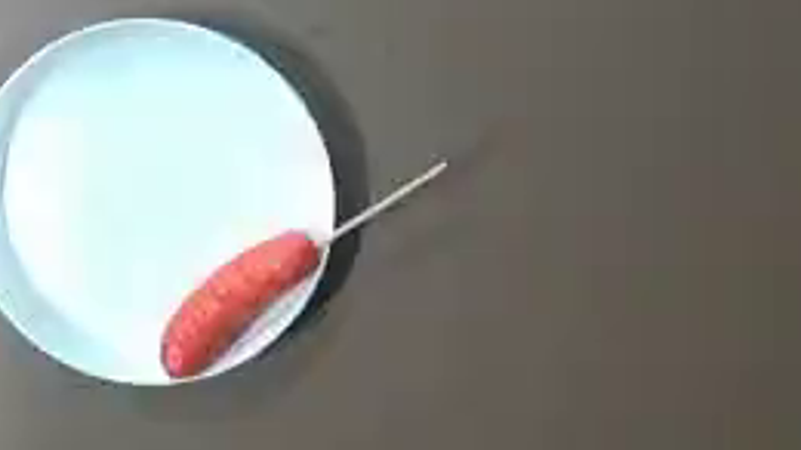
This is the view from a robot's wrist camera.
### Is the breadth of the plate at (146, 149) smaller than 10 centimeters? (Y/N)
N

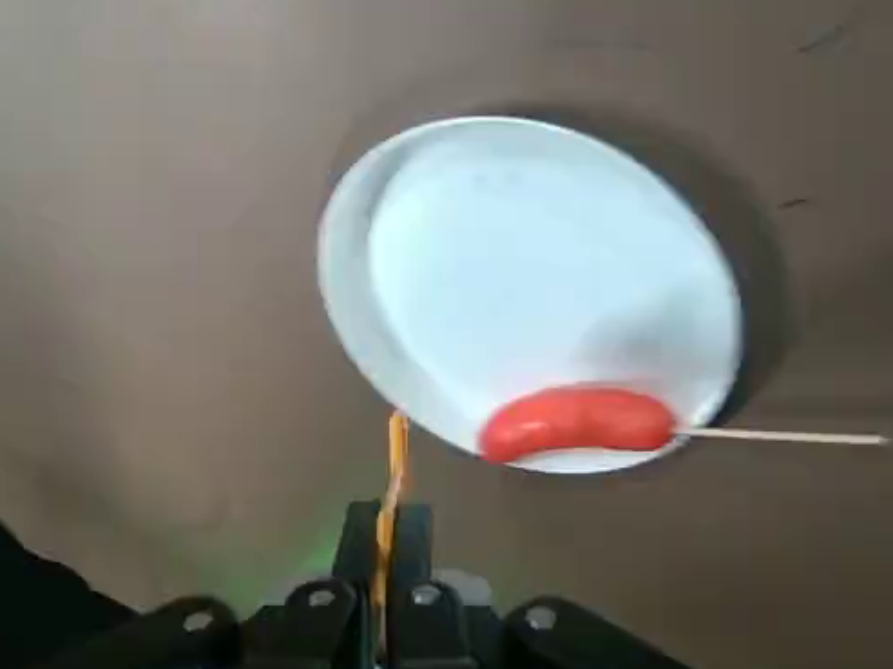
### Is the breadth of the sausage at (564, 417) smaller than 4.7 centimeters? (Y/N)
Y

